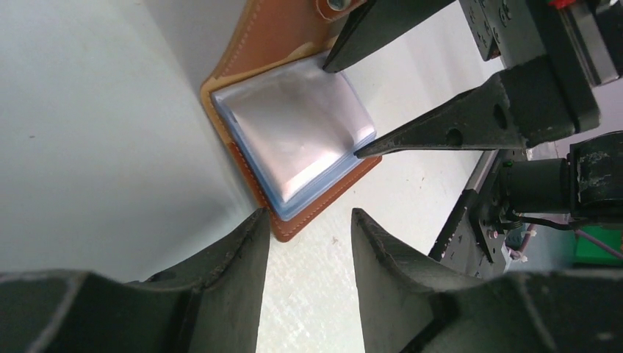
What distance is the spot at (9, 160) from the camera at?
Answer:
102 mm, roughly.
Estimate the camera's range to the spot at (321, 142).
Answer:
Estimated at 187 mm.
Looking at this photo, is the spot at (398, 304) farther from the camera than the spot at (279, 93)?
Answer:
no
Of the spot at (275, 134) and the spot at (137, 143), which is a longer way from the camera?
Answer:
The spot at (275, 134) is further away.
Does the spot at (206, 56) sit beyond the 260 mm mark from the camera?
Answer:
no
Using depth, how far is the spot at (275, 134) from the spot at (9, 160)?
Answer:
roughly 104 mm
